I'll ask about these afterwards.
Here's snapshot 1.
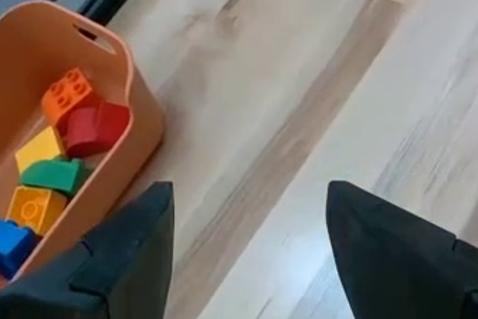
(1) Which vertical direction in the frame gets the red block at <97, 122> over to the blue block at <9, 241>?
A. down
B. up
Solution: A
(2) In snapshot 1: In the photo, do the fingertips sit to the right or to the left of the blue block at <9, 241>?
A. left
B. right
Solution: B
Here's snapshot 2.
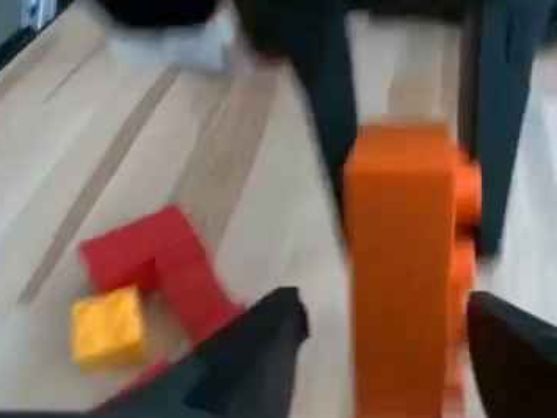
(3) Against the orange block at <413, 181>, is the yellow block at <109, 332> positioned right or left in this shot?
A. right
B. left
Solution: B
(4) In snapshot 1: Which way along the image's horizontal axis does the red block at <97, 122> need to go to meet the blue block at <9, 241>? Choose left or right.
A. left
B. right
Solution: A
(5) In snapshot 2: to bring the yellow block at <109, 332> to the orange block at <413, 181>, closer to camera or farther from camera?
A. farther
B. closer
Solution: B
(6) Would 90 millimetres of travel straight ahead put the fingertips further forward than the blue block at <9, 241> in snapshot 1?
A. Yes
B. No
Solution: B
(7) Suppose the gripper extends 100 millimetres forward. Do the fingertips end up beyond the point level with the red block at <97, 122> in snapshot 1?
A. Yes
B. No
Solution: B
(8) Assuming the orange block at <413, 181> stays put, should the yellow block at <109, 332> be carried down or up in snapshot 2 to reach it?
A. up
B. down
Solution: A
